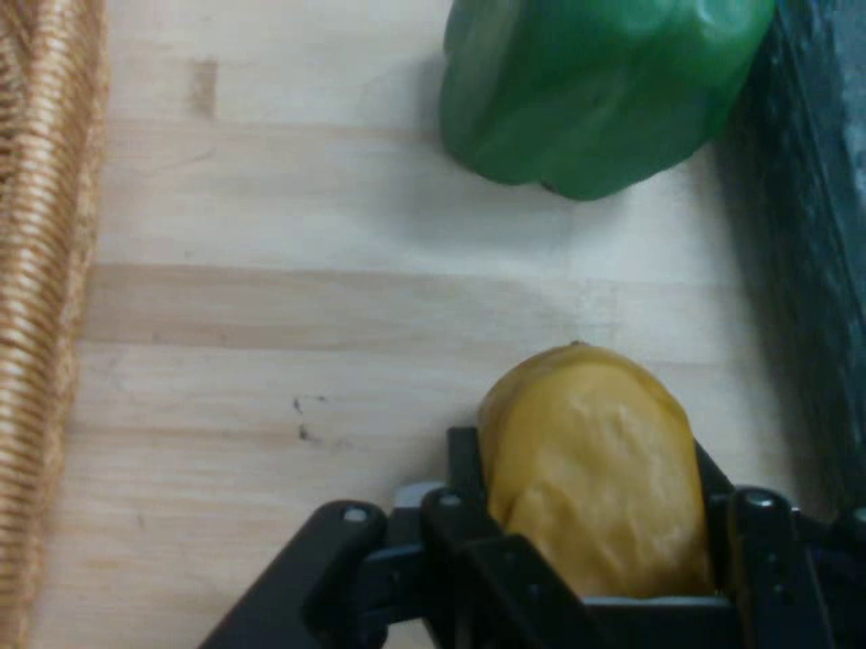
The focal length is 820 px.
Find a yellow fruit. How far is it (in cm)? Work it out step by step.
Position in the image: (590, 460)
Edges: (488, 490), (696, 461)
Apparent size = sqrt((696 - 488)^2 + (490 - 461)^2) = 210 px
Physical size ≈ 3.9 cm
Distance from the camera = focal length * physical size / apparent size = 820 * 3.9 / 210 = 15.2 cm
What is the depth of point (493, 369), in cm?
23.2
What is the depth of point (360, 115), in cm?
25.1
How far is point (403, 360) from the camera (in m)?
0.233
